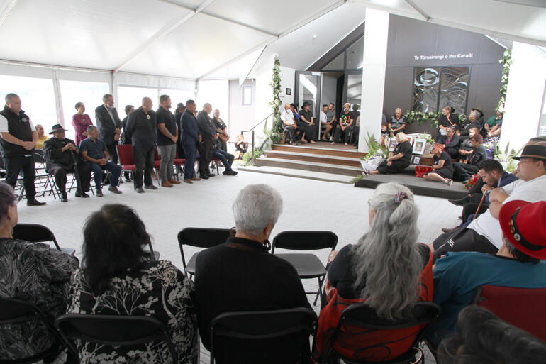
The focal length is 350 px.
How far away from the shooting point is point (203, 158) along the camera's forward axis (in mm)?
8031

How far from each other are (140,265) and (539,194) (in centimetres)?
269

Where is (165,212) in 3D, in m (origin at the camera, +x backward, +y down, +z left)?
(-5.29, 0.46, 1.63)

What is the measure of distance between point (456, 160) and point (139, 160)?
693 centimetres

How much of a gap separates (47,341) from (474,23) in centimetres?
734

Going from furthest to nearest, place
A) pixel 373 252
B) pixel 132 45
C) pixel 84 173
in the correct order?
pixel 132 45, pixel 84 173, pixel 373 252

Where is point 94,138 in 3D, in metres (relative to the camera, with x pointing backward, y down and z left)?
(-6.23, -0.77, 3.19)

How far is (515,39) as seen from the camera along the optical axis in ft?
19.6

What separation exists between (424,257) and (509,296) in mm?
362

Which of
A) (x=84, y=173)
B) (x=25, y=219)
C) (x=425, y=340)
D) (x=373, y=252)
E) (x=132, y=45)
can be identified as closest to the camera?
(x=373, y=252)

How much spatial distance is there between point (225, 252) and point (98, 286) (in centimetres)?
50

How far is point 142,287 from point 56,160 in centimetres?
538

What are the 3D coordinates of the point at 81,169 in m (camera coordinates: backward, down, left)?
(-6.02, -0.21, 3.31)

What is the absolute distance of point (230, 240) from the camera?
1.51m

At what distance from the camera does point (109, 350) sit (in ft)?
4.62

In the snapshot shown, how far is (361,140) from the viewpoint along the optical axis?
9.03 meters

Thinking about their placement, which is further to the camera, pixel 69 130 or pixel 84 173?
pixel 69 130

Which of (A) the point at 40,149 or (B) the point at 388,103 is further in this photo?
(B) the point at 388,103

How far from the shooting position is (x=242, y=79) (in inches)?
450

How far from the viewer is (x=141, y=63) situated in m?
8.68

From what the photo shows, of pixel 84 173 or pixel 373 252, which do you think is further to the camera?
pixel 84 173

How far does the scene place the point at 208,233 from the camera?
241 centimetres

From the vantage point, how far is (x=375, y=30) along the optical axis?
8570mm
